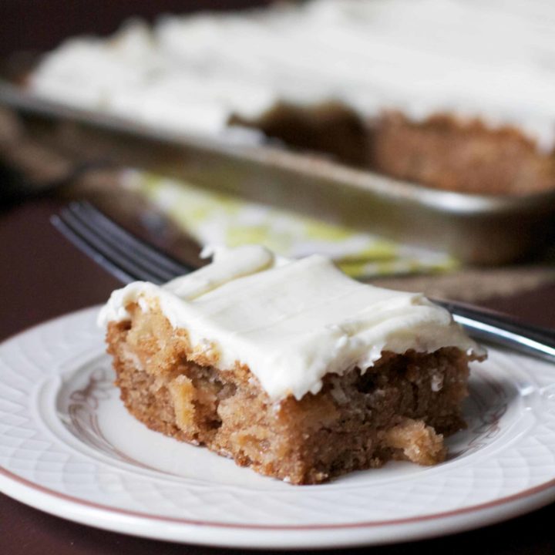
<question>Guess how far the fork tines is from the lens.</question>
<answer>455 mm</answer>
<question>So how far away from us is the white frosting located at (x=290, y=317) in this picture?</question>
<answer>348 mm</answer>
<question>What depth would a depth sensor at the camera report for the cake moist interior located at (x=289, y=424)?</question>
<answer>330 mm</answer>
<question>Which is further off, point (x=42, y=475) or point (x=214, y=169)?</question>
<answer>point (x=214, y=169)</answer>
<question>What is the direct line distance between the white frosting located at (x=290, y=317) and the fork tines located at (x=116, y=246)?</question>
<answer>118 mm</answer>
<question>Say the depth of the frosted sheet cake located at (x=290, y=366).</question>
<answer>325 mm</answer>
<question>How far off is point (x=200, y=348) from whoever took this picture?</question>
<answer>346 mm</answer>
<question>Please estimate how far point (x=214, y=169) lies from the frosted sheet cake located at (x=290, y=366).</question>
<answer>273 mm</answer>
